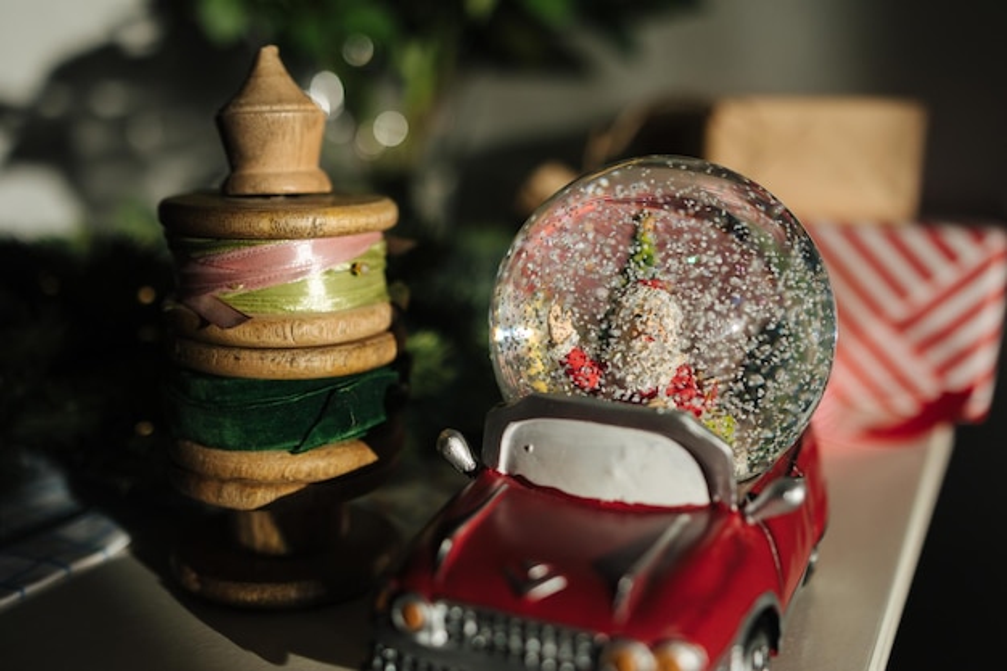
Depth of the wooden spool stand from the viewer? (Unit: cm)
About 49.5 centimeters
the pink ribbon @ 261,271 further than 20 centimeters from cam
Yes
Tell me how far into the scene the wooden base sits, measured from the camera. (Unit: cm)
About 52.3 centimeters
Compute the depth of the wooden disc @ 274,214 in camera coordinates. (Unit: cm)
About 47.6 centimeters
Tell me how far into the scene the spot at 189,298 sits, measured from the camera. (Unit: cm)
About 49.4 centimeters
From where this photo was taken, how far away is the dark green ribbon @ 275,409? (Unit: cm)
About 49.0 centimeters
